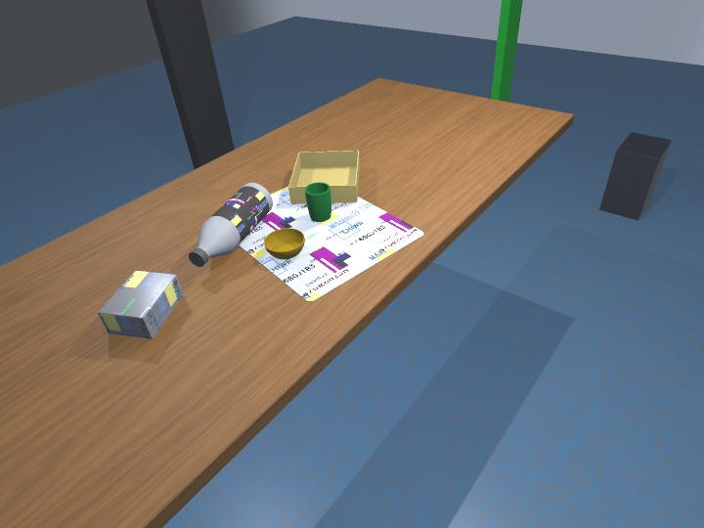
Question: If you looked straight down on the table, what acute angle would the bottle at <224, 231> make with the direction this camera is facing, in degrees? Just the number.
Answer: 24

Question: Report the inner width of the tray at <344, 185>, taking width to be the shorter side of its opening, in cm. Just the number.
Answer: 13.0

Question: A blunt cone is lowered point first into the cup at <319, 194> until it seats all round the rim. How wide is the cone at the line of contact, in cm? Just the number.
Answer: 4.1

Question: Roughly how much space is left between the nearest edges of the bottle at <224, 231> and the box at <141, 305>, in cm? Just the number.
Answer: 5.0

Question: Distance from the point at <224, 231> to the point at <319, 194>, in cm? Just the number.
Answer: 18.5

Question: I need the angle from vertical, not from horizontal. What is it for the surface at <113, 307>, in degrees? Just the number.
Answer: 90

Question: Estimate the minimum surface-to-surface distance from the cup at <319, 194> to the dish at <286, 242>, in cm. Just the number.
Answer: 6.3

